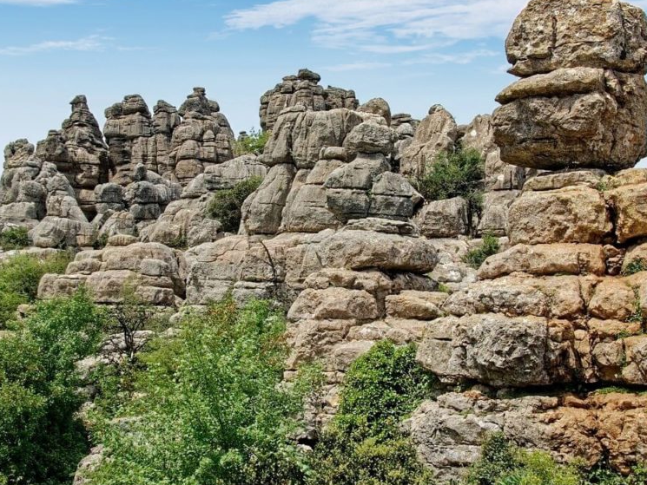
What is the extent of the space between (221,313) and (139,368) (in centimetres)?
473

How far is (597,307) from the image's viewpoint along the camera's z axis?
1292 cm

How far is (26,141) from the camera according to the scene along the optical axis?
7125 centimetres

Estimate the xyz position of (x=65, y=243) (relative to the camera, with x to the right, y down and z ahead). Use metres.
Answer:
(-16.06, 0.05, 51.49)

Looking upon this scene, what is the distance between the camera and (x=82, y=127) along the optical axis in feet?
245

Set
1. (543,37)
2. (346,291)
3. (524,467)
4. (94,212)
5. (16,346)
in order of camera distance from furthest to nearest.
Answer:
(94,212), (16,346), (346,291), (543,37), (524,467)

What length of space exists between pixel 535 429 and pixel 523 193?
170 inches

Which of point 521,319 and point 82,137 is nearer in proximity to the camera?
point 521,319

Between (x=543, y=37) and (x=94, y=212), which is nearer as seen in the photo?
(x=543, y=37)

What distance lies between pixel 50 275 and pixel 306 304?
56.3ft

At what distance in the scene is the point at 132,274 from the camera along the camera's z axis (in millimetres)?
29270

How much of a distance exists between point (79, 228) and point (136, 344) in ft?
93.8

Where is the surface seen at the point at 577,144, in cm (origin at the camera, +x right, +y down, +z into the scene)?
(442, -171, 1445)

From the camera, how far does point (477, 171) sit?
48.1 metres

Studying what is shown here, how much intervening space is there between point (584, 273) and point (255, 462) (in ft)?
19.9

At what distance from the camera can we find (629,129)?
14.6 m

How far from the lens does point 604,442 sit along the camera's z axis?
40.2 feet

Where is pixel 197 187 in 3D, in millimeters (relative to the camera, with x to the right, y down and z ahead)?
(-8241, -3579, 54157)

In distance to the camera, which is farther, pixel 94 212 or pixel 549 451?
pixel 94 212

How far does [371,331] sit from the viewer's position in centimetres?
1769

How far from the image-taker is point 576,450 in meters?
12.4

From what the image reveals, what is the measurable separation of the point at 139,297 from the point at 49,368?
6210 millimetres

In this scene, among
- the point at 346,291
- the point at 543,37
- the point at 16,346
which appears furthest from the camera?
the point at 16,346
